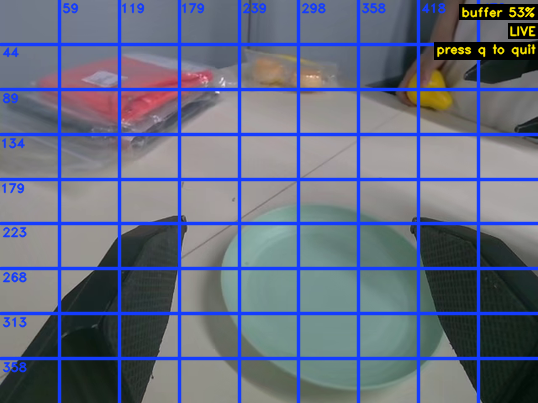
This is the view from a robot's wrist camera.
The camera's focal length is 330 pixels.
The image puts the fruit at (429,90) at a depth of sixty-six centimetres.
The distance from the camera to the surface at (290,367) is twenty-three centimetres.
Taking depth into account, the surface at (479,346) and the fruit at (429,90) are sixty-nine centimetres apart.
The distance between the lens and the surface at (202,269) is thirty centimetres.
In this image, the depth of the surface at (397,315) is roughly twenty-seven centimetres.
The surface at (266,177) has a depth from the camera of forty-three centimetres.
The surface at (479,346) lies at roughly seven centimetres from the camera.
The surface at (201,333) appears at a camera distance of twenty-five centimetres.
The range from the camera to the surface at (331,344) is twenty-five centimetres.
